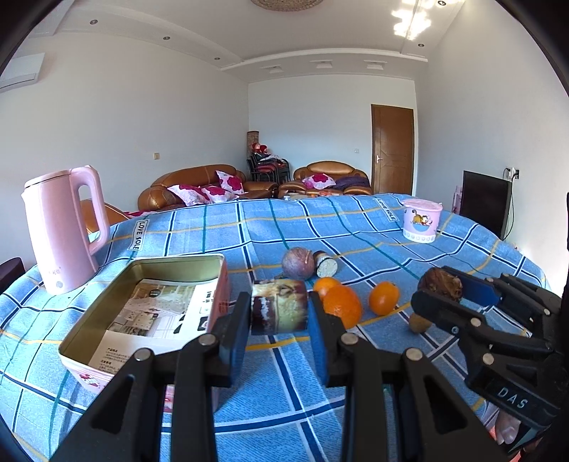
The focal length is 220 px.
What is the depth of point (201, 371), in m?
0.061
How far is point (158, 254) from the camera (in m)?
0.379
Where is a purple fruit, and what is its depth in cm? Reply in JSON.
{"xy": [297, 263], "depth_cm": 28.1}
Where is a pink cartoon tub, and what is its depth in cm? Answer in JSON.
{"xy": [421, 215], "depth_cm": 39.3}
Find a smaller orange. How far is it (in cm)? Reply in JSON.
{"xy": [384, 295], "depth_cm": 21.6}
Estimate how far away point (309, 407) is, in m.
0.128
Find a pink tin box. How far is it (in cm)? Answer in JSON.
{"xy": [212, 270], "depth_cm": 29.0}
